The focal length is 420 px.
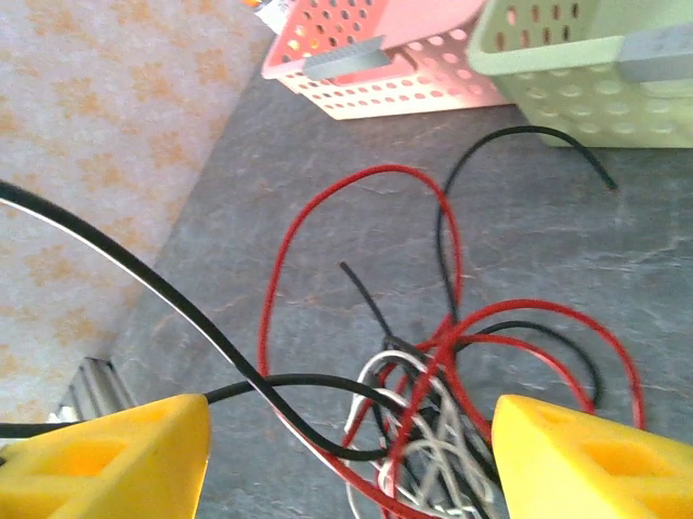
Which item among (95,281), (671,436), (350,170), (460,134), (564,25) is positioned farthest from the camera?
(95,281)

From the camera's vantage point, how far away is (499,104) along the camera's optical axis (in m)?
0.273

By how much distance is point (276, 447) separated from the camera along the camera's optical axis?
292 mm

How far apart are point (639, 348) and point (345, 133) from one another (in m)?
0.283

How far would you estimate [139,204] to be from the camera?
1.997ft

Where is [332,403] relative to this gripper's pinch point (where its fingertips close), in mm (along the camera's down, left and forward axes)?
(61, 12, 181)

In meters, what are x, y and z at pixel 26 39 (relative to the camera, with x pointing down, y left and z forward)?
(-0.254, 0.380, 0.493)

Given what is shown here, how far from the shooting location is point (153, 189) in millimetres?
616

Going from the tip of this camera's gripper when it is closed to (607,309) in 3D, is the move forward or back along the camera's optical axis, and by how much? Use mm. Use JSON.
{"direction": "forward", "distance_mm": 97}

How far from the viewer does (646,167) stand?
0.663ft

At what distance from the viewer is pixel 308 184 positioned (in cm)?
39.1

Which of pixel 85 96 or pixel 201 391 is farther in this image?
pixel 85 96

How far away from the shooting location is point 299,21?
357 millimetres

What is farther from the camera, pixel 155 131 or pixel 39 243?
pixel 155 131

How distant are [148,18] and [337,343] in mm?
538

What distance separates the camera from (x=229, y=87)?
654mm

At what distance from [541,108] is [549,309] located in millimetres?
96

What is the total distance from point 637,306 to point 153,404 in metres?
0.192

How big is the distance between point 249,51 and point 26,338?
52.1cm

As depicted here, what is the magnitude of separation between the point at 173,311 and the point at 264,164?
0.194 metres

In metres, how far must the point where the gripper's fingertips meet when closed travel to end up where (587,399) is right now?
0.135

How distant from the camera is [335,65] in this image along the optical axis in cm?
27.6

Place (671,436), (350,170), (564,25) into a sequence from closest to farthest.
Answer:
(671,436)
(564,25)
(350,170)

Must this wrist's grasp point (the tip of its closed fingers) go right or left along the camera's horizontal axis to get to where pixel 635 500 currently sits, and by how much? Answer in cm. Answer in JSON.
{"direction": "right", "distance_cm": 3.7}

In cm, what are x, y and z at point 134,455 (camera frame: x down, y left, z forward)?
(3.1, 3.3, 6.5)

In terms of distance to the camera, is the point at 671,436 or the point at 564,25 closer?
the point at 671,436

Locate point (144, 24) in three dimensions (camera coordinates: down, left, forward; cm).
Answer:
(-31.2, 27.8, 56.4)
